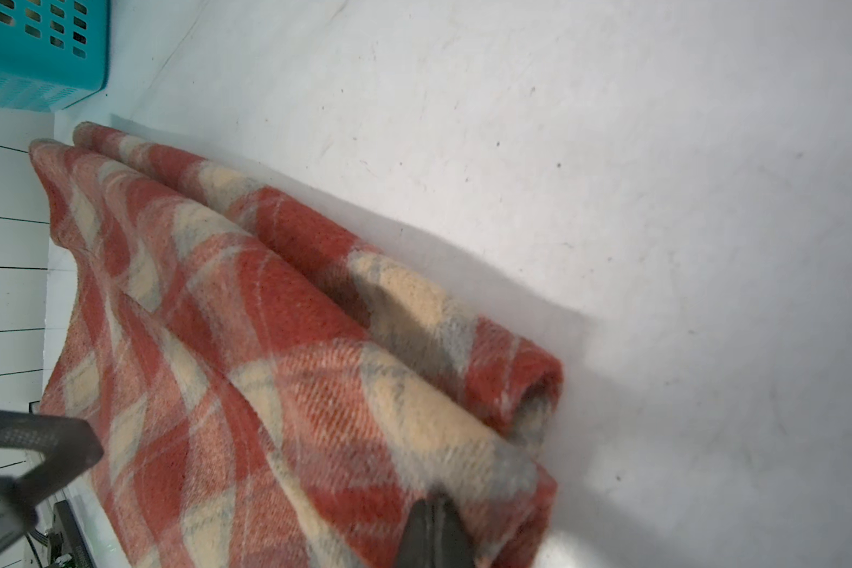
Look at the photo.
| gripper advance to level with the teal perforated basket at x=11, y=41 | 25.7 cm |
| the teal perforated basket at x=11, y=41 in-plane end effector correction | 31.5 cm to the left, 13.4 cm up |
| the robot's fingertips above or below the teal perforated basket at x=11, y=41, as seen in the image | below |
